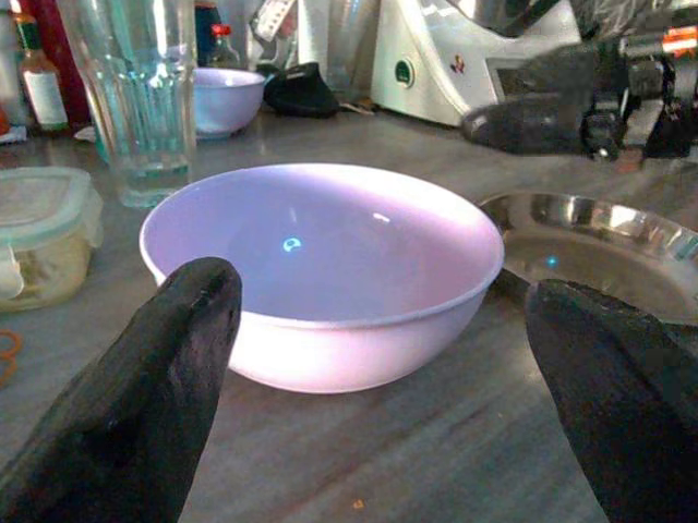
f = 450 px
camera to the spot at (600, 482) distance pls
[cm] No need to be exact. 8 centimetres
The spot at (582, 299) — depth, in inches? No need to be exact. 3 inches
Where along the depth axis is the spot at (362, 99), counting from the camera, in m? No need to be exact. 0.70 metres
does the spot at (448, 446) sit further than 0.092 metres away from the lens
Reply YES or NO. YES
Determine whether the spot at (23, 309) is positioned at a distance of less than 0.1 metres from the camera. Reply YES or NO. NO
